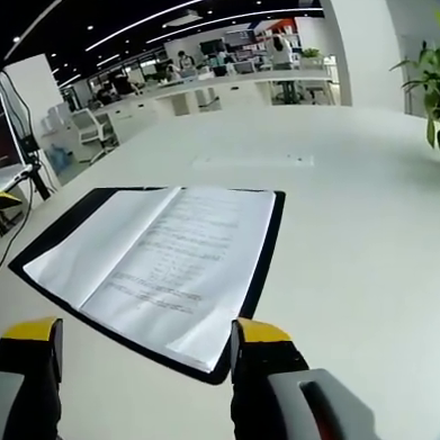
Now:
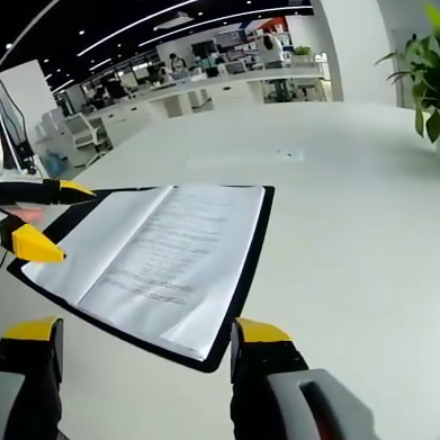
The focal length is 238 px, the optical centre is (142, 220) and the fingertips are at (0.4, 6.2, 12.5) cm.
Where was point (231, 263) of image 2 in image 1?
[241, 271]
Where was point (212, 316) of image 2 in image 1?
[220, 327]
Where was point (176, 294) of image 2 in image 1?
[183, 302]
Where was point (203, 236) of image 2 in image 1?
[212, 242]
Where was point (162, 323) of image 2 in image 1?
[169, 333]
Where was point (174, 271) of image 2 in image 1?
[182, 278]
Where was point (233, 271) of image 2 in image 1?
[243, 280]
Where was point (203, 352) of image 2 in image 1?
[210, 364]
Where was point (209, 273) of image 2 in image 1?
[218, 281]
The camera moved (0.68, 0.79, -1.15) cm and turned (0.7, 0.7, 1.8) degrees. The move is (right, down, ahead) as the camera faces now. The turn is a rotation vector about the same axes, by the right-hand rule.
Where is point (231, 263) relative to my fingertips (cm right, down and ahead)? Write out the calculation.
In image 1: (241, 271)
Lens distortion: too large to triangulate
Depth by eye ≈ 26.5 cm
Right of the camera ≈ 10.5 cm
Down from the camera ≈ 5.2 cm
From the fingertips = (right, down, depth) − fingertips = (10.5, 5.2, 26.5) − (0.4, 6.2, 12.5) = (10.1, -1.0, 14.0) cm
Would the fingertips close on that exact spot? no
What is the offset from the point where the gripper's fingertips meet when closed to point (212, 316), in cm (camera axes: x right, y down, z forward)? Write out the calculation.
In image 1: (220, 327)
Lens distortion: too large to triangulate
Depth by eye ≈ 21.7 cm
Right of the camera ≈ 7.0 cm
Down from the camera ≈ 9.7 cm
From the fingertips = (right, down, depth) − fingertips = (7.0, 9.7, 21.7) − (0.4, 6.2, 12.5) = (6.6, 3.5, 9.2) cm
Would the fingertips close on that exact spot? no
